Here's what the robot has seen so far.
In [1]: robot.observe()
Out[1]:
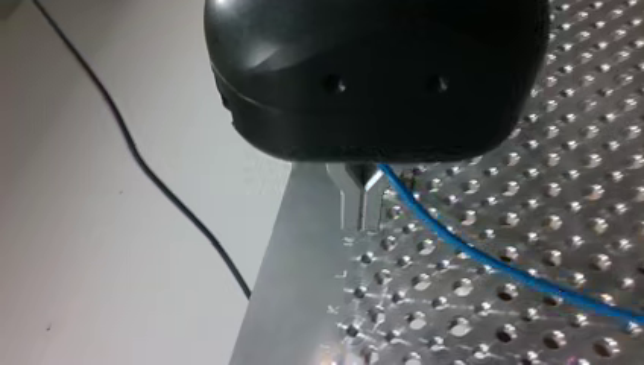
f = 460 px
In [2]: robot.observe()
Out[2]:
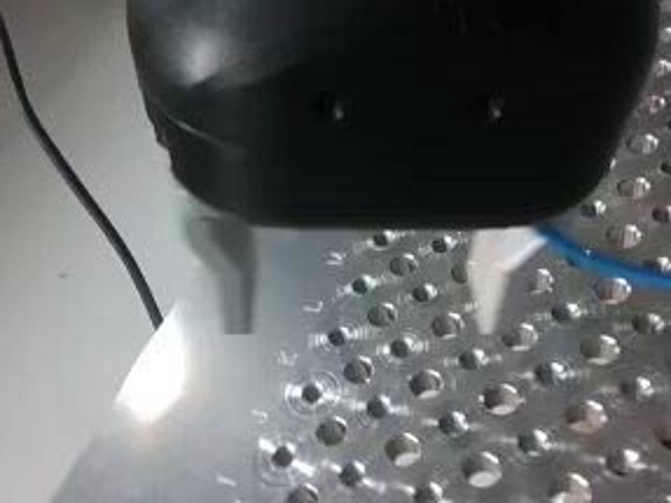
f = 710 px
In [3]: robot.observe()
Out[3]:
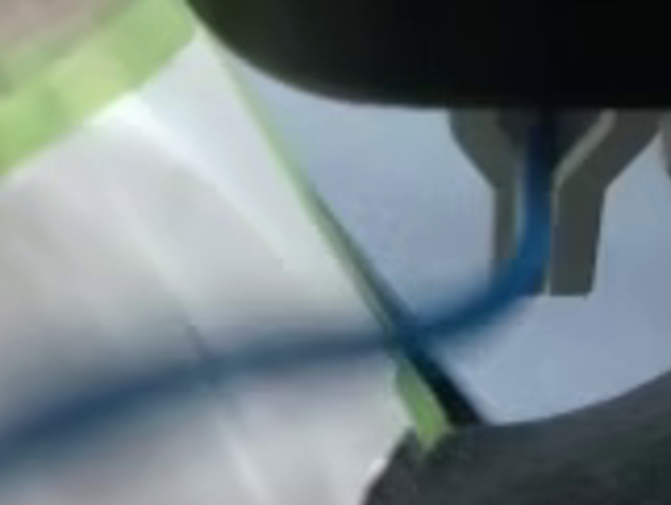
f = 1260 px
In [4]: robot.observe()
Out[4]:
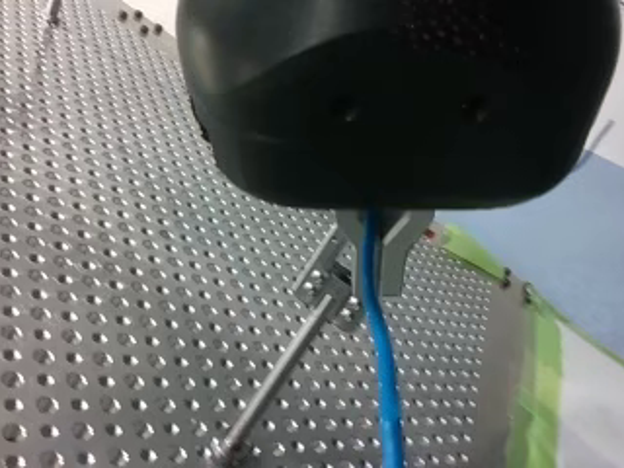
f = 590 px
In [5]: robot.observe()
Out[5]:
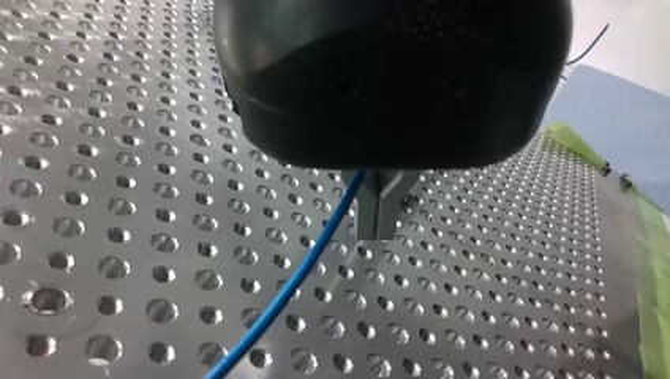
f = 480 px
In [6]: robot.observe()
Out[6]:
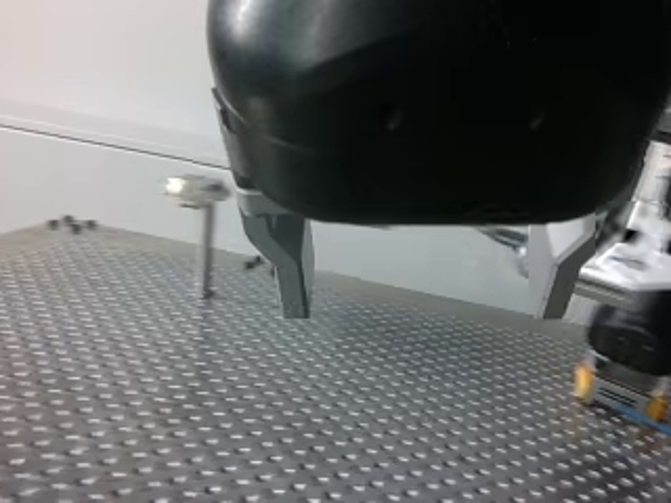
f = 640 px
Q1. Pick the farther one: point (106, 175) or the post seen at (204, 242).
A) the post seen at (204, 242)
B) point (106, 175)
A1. B)

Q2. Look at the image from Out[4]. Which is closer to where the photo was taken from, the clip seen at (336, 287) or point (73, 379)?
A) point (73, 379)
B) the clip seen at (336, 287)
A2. B)

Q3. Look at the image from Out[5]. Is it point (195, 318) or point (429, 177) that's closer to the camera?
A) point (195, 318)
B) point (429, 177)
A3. A)

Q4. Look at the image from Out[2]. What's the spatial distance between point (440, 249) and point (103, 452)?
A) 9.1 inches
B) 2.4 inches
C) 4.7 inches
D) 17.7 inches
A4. C)

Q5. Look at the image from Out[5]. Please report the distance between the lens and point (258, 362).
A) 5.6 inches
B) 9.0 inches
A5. A)

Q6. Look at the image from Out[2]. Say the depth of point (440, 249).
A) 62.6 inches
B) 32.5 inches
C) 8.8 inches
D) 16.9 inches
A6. C)

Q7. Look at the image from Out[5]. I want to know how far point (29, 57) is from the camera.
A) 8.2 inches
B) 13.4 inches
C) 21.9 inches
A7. A)

